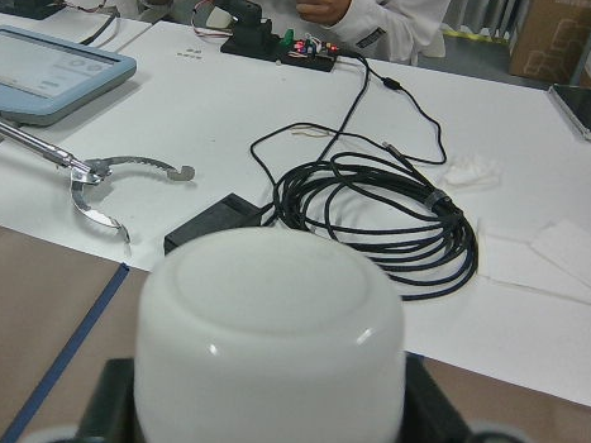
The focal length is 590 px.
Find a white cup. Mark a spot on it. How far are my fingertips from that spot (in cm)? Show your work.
Where the fingertips would meet: at (261, 386), depth ≈ 16.0 cm
White cup: at (270, 336), depth ≈ 10.9 cm
Ahead = object depth − fingertip depth = 10.9 − 16.0 = -5.1 cm
Right of the fingertips ≈ -0.2 cm
Down from the fingertips ≈ -2.8 cm
Straight-line distance = √(ahead² + right² + down²) = √((-5.1)² + (-0.2)² + (-2.8)²) = 5.8 cm
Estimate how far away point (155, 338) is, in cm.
11.8
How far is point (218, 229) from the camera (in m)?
0.607
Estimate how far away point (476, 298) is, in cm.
58.0
